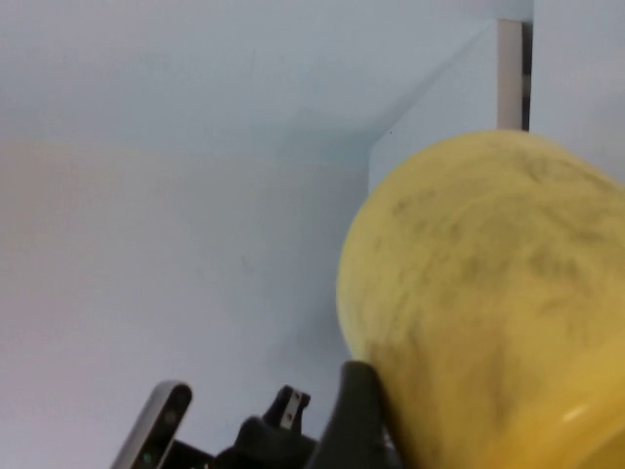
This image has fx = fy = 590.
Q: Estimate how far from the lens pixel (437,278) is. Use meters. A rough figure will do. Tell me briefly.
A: 0.1 m or so.
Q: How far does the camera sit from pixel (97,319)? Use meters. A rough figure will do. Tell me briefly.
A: It's about 1.5 m away.
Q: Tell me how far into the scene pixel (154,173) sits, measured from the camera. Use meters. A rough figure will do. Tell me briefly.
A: Roughly 1.5 m from the viewpoint.
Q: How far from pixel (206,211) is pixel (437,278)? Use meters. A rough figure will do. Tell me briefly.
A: roughly 1.4 m
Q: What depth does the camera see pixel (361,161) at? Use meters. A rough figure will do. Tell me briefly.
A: It's roughly 1.5 m from the lens.
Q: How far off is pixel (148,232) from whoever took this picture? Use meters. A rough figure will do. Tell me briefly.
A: Depth: 1.5 m.
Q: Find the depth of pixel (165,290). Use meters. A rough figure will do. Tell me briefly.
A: I'd say 1.5 m.
